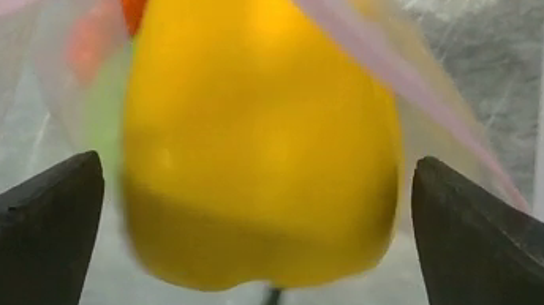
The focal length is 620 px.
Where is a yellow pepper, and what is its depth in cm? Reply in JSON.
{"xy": [255, 146], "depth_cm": 14.1}
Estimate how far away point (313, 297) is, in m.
0.336
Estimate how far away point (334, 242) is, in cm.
14.3
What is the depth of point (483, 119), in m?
0.286
